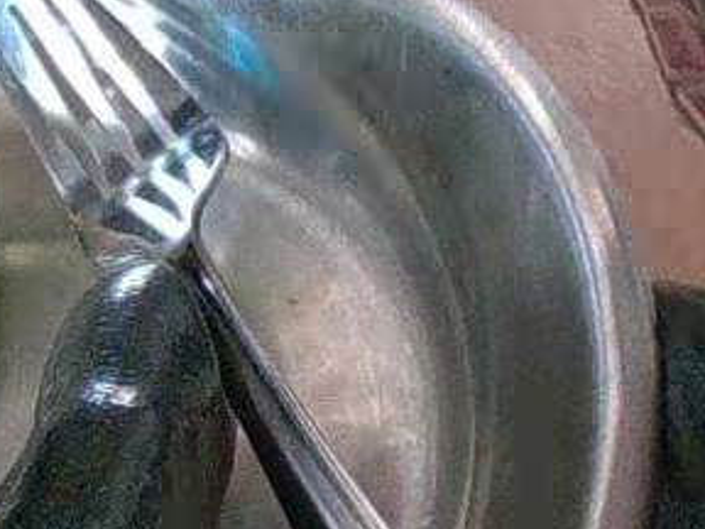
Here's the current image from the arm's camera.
distance from camera to pixel (177,373) (centimeters) ... 9
depth reading for pixel (427,503) (centimeters) ... 12
lens-to-pixel (145,206) distance (centimeters) ... 14
farther from camera (pixel (123,108) vs pixel (522,57)) ... pixel (123,108)
depth to pixel (387,37) (centimeters) ... 14
depth to pixel (299,265) (centimeters) ... 15
spatial distance pixel (387,37) to pixel (123,108) (centimeters) ... 4
